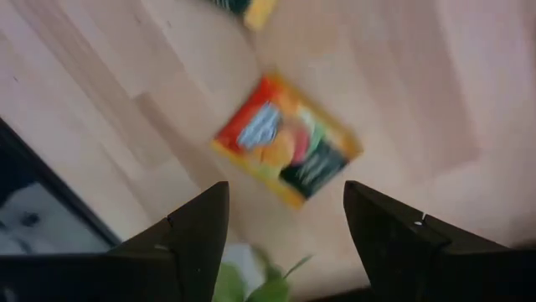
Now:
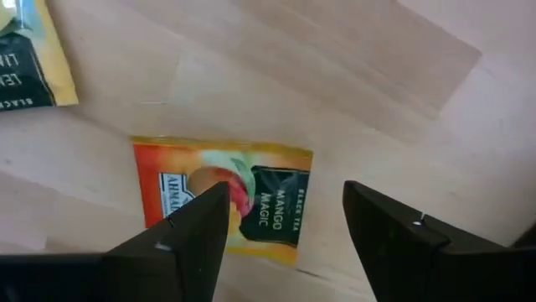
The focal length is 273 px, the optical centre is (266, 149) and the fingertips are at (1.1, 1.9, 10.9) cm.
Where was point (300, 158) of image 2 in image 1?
[352, 151]
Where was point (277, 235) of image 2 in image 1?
[301, 185]
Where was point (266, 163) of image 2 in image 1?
[332, 139]
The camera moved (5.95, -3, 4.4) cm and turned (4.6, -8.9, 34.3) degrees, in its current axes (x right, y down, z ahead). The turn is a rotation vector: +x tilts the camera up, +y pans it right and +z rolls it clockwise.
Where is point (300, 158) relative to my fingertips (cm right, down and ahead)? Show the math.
Match in image 1: (352, 151)
Lens distortion: small
Corrected for the turn = (352, 151) rotated by (-4.6, 8.9, -34.3) degrees = (390, 108)
Parallax in x = 390 − 300 = 90 px
Pixels from centre = 390 − 266 = 124 px
Depth = (focal length × move right − pixels from centre × move ahead) ÷ parallax = (273 × 5.95 − 124 × 4.4) ÷ 90 = (1624.35 − 545.6) ÷ 90 = 1078.75 ÷ 90 = 12.0 cm
Right of the camera = (x − centre x) × depth ÷ focal length = (300 − 266) × 12.0 ÷ 273 = 1.5 cm
Down from the camera = (y − centre y) × depth ÷ focal length = (158 − 149) × 12.0 ÷ 273 = 0.4 cm
From the fingertips = (right, down, depth) − fingertips = (1.5, 0.4, 12.0) − (1.1, 1.9, 10.9) = (0.4, -1.5, 1.1) cm
Would the fingertips close on that exact spot? maybe
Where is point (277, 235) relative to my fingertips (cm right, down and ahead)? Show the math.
Match in image 1: (301, 185)
Lens distortion: small
Corrected for the turn = (301, 185) rotated by (-4.6, 8.9, -34.3) degrees = (365, 168)
Parallax in x = 365 − 277 = 88 px
Pixels from centre = 365 − 266 = 99 px
Depth = (focal length × move right − pixels from centre × move ahead) ÷ parallax = (273 × 5.95 − 99 × 4.4) ÷ 88 = (1624.35 − 435.6) ÷ 88 = 1188.75 ÷ 88 = 13.5 cm
Right of the camera = (x − centre x) × depth ÷ focal length = (277 − 266) × 13.5 ÷ 273 = 0.5 cm
Down from the camera = (y − centre y) × depth ÷ focal length = (235 − 149) × 13.5 ÷ 273 = 4.3 cm
From the fingertips = (right, down, depth) − fingertips = (0.5, 4.3, 13.5) − (1.1, 1.9, 10.9) = (-0.6, 2.4, 2.6) cm
Would the fingertips close on that exact spot? no
